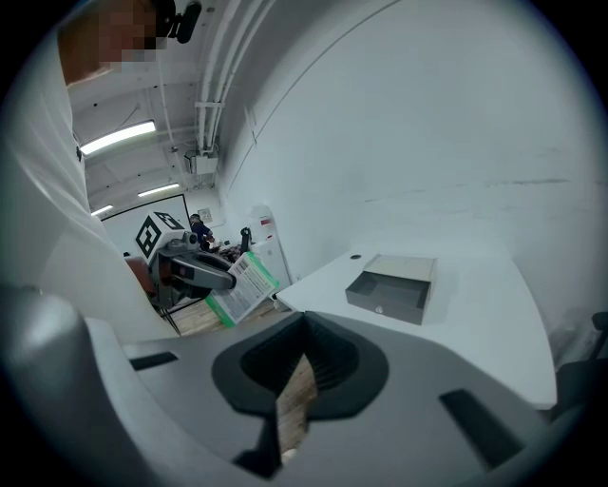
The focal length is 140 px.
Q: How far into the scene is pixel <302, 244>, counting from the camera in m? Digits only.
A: 1.37
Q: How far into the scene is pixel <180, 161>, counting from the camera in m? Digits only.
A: 2.29
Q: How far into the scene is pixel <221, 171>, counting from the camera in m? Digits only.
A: 3.17
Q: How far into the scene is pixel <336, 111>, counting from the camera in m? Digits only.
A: 0.66
